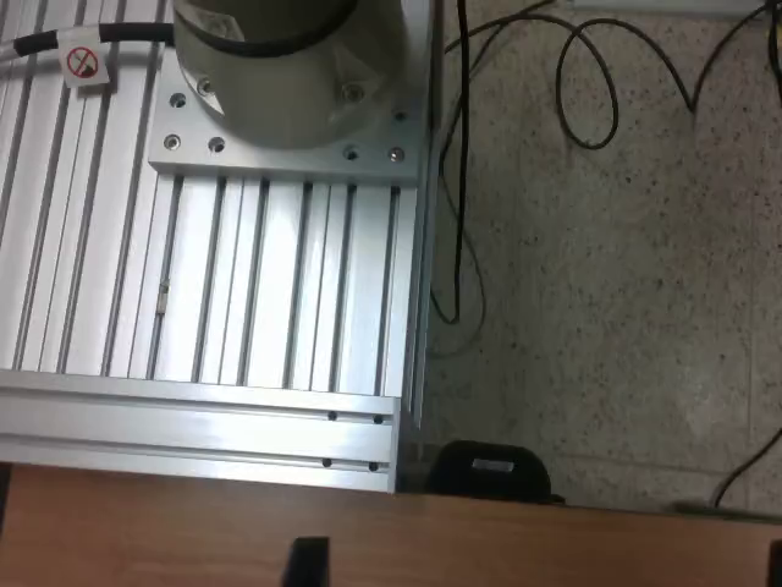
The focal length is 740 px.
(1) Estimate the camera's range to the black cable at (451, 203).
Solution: ~131.8 cm
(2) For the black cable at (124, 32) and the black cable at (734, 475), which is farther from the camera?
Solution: The black cable at (734, 475)
